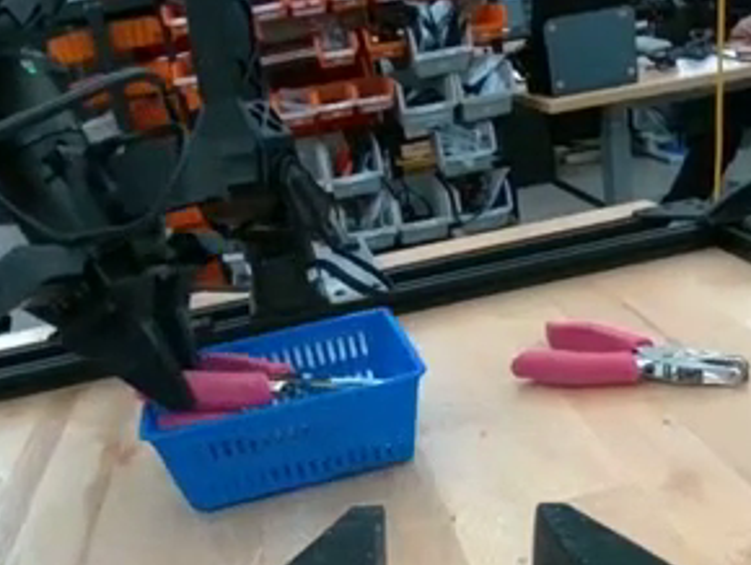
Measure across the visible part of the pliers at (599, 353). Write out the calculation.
Actual span ~ 12.3 cm
Edge pixels: (519, 353), (728, 353)
Span in the image = 728 - 519 = 209 px
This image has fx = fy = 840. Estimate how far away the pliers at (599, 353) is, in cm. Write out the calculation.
Distance from the camera = focal length * actual span / span in the image = 840 * 12.3 / 209 = 49.4 cm
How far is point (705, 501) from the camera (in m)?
0.39
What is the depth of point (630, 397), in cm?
49.3
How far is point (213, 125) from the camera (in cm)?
60.0
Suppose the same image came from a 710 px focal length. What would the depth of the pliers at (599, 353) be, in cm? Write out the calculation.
Distance from the camera = focal length * actual span / span in the image = 710 * 12.3 / 209 = 41.8 cm
